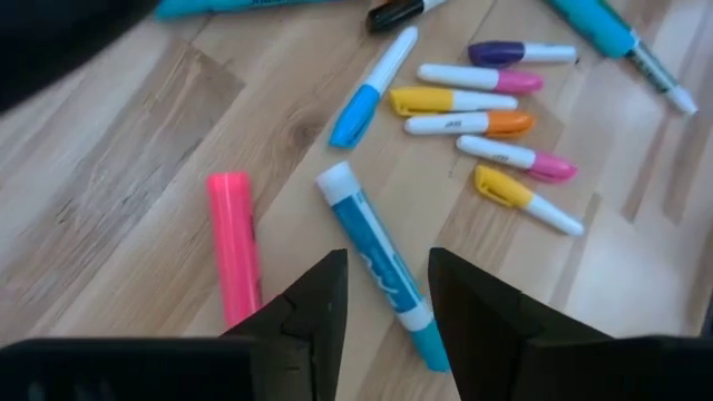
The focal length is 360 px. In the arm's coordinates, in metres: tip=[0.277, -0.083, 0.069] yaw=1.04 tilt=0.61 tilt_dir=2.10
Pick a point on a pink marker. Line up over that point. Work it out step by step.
Pink marker: pixel (232, 238)
Where the gripper would land: (328, 267)
Gap right in the image ~ -0.047 m
Gap up in the image ~ 0.012 m
Image right, in the arm's axes = (cos(yaw), sin(yaw)) = (cos(1.04), sin(1.04)) = (0.506, 0.862)
Image up, in the arm's axes = (-sin(yaw), cos(yaw)) = (-0.862, 0.506)
Move = gap right * image right + gap up * image up = -0.047 * (0.506, 0.862) + 0.012 * (-0.862, 0.506) = (-0.034, -0.034) m
Target = tip + move = (0.277, -0.083) + (-0.034, -0.034) = (0.243, -0.117) m
Distance to move = sqrt((-0.034)**2 + (-0.034)**2) = 0.048 m
Lined up before the move (within 0.02 m)? 0.048 >= 0.02, so no
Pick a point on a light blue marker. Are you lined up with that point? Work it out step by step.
Light blue marker: pixel (379, 267)
Where the gripper would land: (328, 267)
Gap right in the image ~ 0.023 m
Gap up in the image ~ 0.000 m
Image right, in the arm's axes = (cos(yaw), sin(yaw)) = (cos(1.04), sin(1.04)) = (0.506, 0.862)
Image up, in the arm's axes = (-sin(yaw), cos(yaw)) = (-0.862, 0.506)
Move = gap right * image right + gap up * image up = 0.023 * (0.506, 0.862) + 0.000 * (-0.862, 0.506) = (0.012, 0.020) m
Target = tip + move = (0.277, -0.083) + (0.012, 0.020) = (0.289, -0.063) m
Distance to move = sqrt(0.012**2 + 0.020**2) = 0.023 m
Lined up (within 0.02 m)? 0.023 >= 0.02, so no
